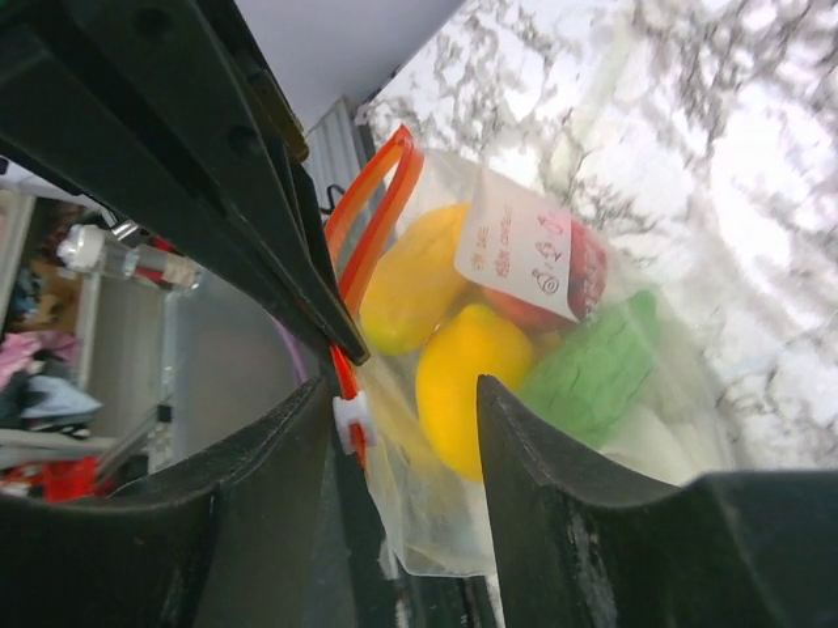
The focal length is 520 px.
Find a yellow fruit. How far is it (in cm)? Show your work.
Position in the image: (443, 404)
Edges: (436, 453), (497, 314)
Apparent span = √((497 - 436)² + (453 - 314)²) = 152 px
True span ≈ 7.3 cm
Depth = focal length × true span / apparent span = 520 × 7.3 / 152 = 25.0 cm
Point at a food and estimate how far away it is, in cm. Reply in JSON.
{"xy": [583, 386], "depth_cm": 22.9}
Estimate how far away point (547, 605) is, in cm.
6.9
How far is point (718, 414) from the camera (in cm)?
31.7
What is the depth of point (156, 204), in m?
0.133
